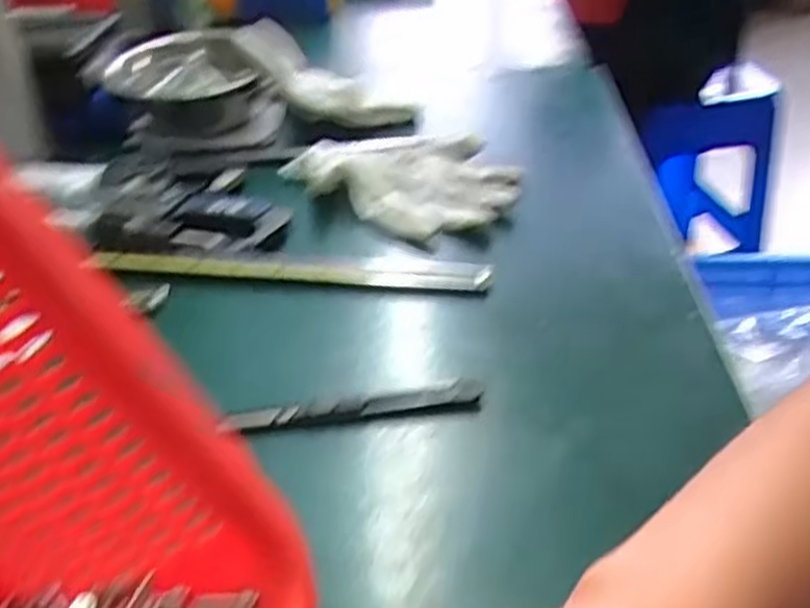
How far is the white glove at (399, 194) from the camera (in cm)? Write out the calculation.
Edge pixels: (280, 176), (522, 170)
True span ≈ 16.5 cm
Span in pixels = √((522 - 280)² + (176 - 170)²) = 242 px
Focal length ≈ 800 px
Distance = focal length · true span / span in pixels = 800 · 16.5 / 242 = 54.5 cm
